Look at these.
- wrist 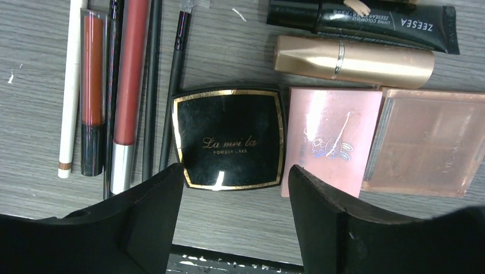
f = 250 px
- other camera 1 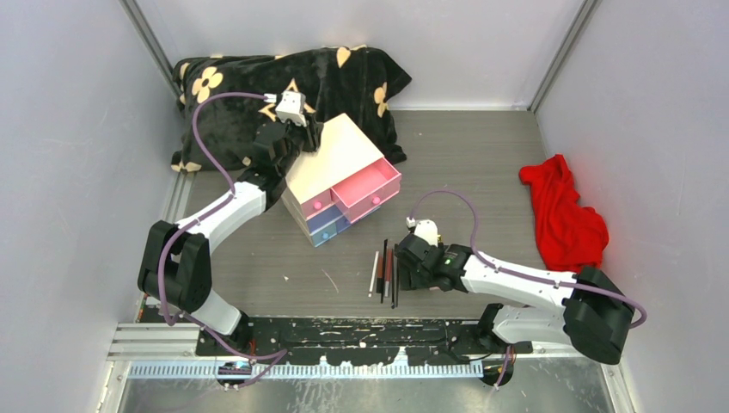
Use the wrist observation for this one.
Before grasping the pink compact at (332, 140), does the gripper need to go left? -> nope
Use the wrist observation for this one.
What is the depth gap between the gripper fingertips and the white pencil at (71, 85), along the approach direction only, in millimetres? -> 41 millimetres
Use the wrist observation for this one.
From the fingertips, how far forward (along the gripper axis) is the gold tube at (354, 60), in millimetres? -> 28 millimetres
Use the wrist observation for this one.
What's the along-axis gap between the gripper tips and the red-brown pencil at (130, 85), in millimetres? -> 37 millimetres
